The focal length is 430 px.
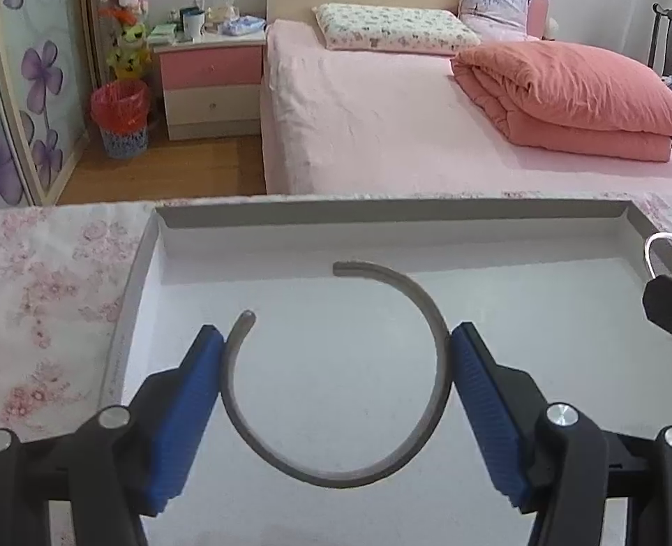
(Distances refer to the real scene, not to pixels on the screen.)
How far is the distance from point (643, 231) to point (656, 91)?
1.146 meters

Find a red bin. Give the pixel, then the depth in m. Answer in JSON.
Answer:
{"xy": [121, 117], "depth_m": 1.498}

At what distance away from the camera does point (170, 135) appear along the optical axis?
1.733 metres

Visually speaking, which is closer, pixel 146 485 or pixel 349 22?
pixel 146 485

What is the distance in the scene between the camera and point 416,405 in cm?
18.2

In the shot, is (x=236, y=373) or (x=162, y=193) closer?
(x=236, y=373)

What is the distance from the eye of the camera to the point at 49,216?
0.835ft

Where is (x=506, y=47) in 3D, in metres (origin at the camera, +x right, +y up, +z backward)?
(0.512, 0.660, -1.076)

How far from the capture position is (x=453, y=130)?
3.500 ft

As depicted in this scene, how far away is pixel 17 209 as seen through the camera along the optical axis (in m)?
0.256

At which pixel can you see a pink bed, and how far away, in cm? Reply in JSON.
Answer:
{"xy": [411, 121], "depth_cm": 108.3}

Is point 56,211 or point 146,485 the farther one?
point 56,211

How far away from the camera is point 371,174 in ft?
2.919

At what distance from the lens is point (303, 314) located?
8.46 inches

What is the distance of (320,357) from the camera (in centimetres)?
19.8

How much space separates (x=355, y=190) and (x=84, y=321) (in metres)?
0.695

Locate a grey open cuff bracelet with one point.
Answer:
(341, 477)

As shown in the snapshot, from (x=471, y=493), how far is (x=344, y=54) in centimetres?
155.1

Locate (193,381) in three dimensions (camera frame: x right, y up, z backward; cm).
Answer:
(-3.3, -2.6, -9.4)

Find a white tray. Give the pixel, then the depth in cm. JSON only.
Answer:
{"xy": [390, 215], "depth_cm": 24.0}

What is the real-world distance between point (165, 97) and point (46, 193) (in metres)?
0.650

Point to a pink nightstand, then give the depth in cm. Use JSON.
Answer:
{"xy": [208, 86], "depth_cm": 160.5}
